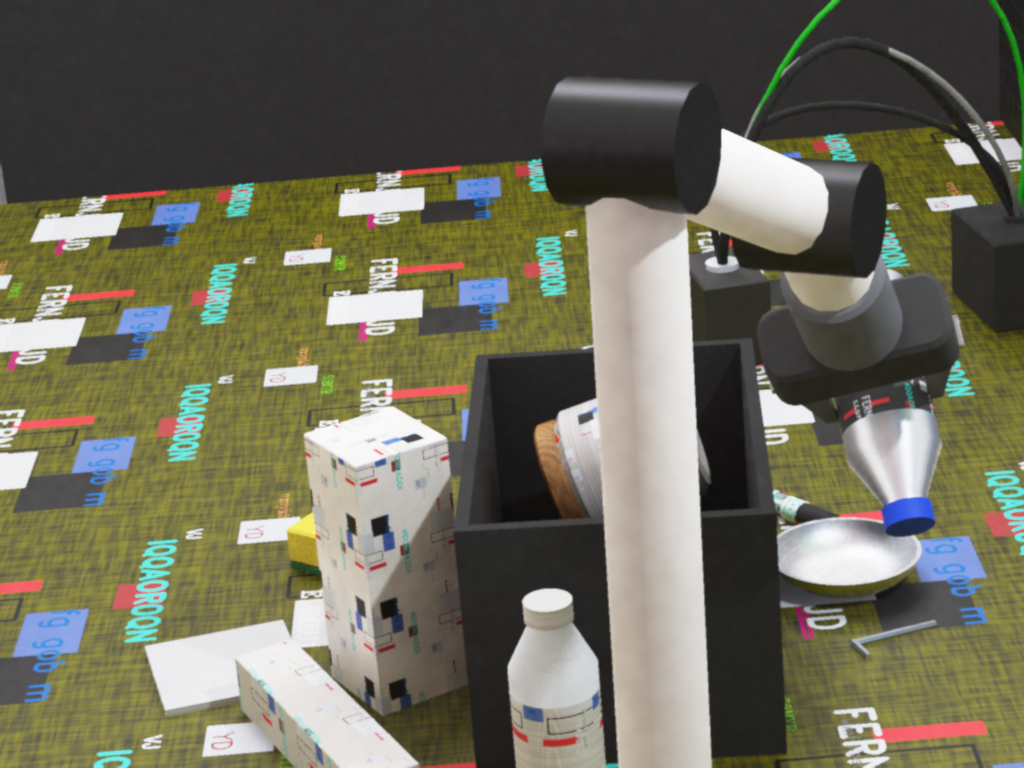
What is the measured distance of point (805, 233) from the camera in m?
1.31

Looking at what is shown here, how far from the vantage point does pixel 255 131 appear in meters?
4.58

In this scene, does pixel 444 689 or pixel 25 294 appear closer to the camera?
pixel 444 689

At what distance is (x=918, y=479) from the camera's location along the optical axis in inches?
61.18

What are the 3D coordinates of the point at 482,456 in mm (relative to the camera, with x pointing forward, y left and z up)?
(1789, 20, -49)

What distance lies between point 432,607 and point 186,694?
0.19m

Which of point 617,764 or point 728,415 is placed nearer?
point 617,764

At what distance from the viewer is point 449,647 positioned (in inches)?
70.08

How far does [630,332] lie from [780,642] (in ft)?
1.63

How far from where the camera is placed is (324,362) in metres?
2.39

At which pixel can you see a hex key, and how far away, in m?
(888, 635), 1.811 m

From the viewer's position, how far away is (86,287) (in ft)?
8.64

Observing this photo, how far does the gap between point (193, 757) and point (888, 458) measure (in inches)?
20.18

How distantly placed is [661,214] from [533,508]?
0.78m

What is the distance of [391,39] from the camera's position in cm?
449.8

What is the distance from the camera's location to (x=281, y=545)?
6.666ft

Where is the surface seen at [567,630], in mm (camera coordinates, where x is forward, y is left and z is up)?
(1582, -33, -149)

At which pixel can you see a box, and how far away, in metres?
(387, 558), 1.732 metres

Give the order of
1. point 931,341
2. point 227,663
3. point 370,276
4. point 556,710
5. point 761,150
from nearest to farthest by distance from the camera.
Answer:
point 761,150
point 931,341
point 556,710
point 227,663
point 370,276
